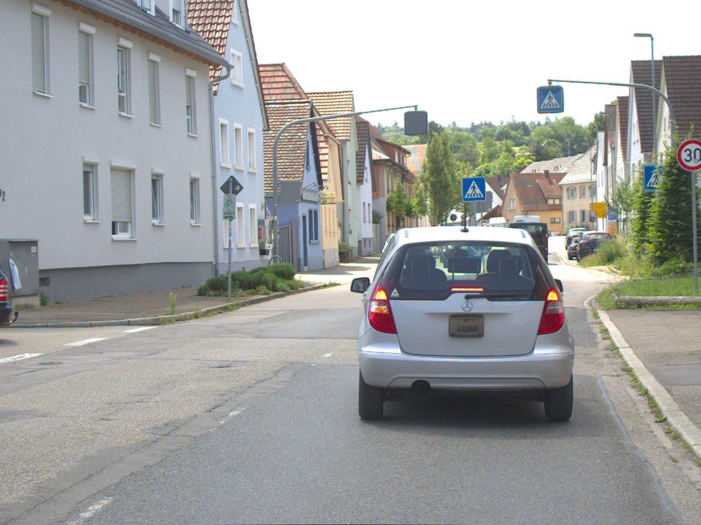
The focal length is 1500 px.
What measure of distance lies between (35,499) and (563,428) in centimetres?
488

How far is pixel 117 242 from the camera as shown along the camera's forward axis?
1362 inches

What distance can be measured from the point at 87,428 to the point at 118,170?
77.3ft

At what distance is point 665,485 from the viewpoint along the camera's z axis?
9.53 metres

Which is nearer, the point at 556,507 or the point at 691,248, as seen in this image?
the point at 556,507

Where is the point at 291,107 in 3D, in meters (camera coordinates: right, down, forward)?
(-2.41, -6.30, 61.33)

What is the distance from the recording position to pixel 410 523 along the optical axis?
8.10 meters

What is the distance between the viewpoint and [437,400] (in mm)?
12061

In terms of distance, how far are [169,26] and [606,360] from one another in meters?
22.0

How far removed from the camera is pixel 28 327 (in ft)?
83.6

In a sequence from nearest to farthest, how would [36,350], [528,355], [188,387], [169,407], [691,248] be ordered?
[528,355]
[169,407]
[188,387]
[36,350]
[691,248]

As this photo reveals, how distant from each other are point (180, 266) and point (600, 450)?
29.6m

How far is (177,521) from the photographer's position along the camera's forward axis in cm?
812

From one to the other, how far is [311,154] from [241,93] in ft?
40.8

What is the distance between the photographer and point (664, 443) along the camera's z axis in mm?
11335

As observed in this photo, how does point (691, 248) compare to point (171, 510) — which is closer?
point (171, 510)

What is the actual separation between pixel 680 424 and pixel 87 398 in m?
5.39

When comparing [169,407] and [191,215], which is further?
[191,215]

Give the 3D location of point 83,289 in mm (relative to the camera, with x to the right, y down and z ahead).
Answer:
(-5853, 587, 32846)

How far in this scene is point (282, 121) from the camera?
173 feet

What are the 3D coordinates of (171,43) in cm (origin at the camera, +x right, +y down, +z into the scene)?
(-456, -555, 3816)

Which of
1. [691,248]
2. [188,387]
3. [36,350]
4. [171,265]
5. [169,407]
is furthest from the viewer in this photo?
[691,248]

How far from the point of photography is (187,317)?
2761 cm
